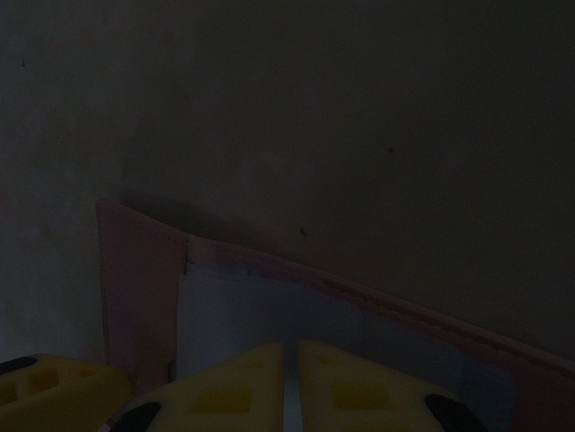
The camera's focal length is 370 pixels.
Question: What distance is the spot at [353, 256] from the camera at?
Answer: 8.8 cm.

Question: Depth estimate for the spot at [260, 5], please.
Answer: 9.5 cm.

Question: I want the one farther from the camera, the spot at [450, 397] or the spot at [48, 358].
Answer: The spot at [48, 358].

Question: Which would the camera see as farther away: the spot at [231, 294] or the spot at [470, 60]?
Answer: The spot at [231, 294].

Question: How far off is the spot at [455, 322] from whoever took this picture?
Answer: 7.6 cm.

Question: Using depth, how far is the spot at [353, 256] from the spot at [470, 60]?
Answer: 4.7 cm.

